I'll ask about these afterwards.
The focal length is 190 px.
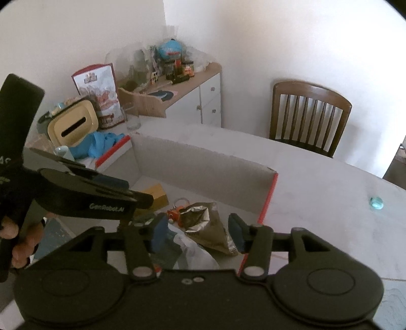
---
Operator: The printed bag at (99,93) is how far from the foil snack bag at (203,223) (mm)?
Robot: 532 millimetres
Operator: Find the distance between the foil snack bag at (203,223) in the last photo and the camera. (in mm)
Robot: 246 millimetres
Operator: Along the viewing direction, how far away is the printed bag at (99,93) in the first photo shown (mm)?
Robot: 510 millimetres
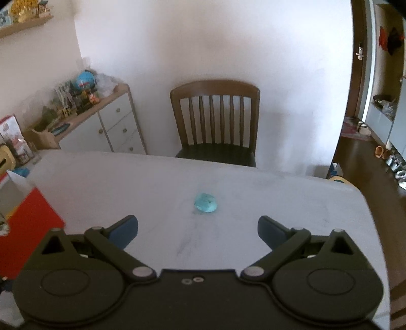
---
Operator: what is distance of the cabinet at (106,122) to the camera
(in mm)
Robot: 885 millimetres
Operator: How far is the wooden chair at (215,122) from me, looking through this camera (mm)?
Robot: 987 millimetres
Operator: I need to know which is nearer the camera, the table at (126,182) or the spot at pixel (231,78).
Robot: the table at (126,182)
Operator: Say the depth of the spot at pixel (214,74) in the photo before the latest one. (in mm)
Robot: 926 millimetres
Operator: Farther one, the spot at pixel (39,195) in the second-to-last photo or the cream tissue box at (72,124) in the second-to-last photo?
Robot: the cream tissue box at (72,124) in the second-to-last photo
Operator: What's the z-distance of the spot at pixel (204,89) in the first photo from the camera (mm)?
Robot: 862 millimetres
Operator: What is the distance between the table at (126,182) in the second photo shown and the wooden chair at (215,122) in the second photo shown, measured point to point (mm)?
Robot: 718 millimetres
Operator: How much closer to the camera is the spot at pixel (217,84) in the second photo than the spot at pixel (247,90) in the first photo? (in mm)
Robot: 186 millimetres
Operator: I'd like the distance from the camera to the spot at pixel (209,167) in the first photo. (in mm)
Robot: 297 millimetres
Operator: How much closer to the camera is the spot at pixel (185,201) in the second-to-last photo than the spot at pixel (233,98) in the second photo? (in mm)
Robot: 532 millimetres
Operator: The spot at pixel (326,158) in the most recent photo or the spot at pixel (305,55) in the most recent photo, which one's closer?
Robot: the spot at pixel (305,55) in the most recent photo
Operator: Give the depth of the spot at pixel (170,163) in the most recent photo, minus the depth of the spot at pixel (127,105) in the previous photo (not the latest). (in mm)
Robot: -127 millimetres
